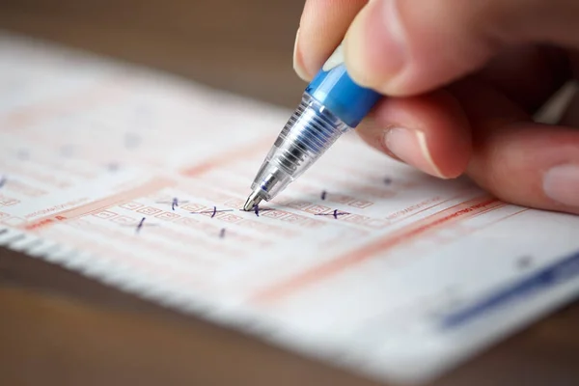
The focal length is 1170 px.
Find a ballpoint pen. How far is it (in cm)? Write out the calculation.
Location: (313, 128)
Opposite edges: (247, 209), (349, 76)
Size in the image = sqrt((349 - 247)^2 + (209 - 76)^2) = 168 px
Actual size ≈ 2.9 cm
Depth = focal length * actual size / size in the image = 1170 * 2.9 / 168 = 20.2 cm
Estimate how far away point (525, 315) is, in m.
0.17
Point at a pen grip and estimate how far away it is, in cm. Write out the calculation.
Location: (342, 91)
Opposite edges: (321, 68), (363, 118)
Size in the image = sqrt((363 - 321)^2 + (118 - 68)^2) = 65 px
Actual size ≈ 1.1 cm
Depth = focal length * actual size / size in the image = 1170 * 1.1 / 65 = 19.8 cm
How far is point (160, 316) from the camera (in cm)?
17.1
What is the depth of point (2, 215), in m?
0.20
